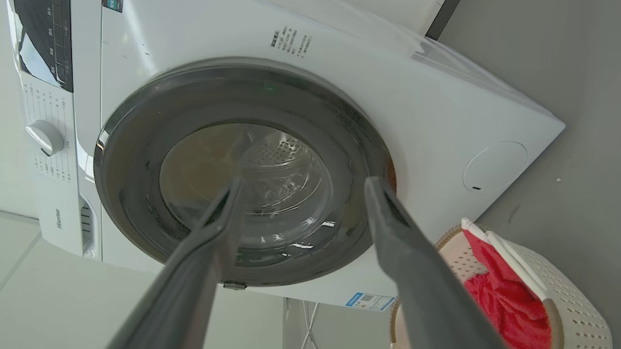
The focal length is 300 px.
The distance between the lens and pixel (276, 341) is 54.6 inches.
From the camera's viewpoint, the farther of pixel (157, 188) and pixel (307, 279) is pixel (307, 279).
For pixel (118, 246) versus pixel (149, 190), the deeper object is pixel (118, 246).
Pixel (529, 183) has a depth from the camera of 22.7 inches.
